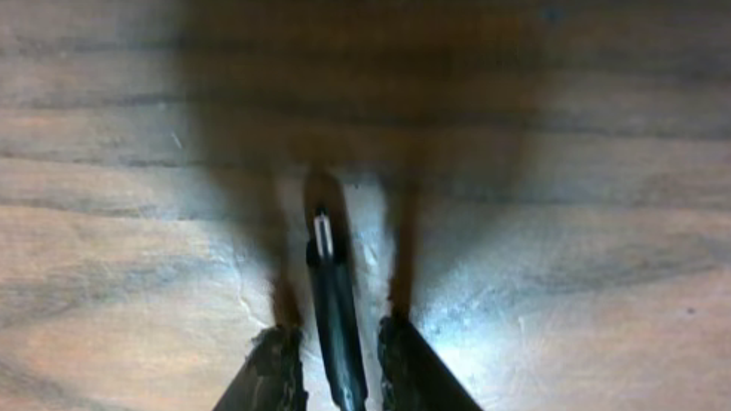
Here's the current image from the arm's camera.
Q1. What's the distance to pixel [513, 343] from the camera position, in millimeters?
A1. 98 millimeters

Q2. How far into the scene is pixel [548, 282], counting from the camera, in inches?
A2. 3.5 inches

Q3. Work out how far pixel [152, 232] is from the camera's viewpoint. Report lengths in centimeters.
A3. 8.4 centimeters

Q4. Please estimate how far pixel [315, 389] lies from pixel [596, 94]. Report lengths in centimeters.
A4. 8.3 centimeters

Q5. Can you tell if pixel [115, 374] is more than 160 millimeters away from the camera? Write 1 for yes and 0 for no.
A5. 0

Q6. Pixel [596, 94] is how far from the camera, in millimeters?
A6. 67 millimeters

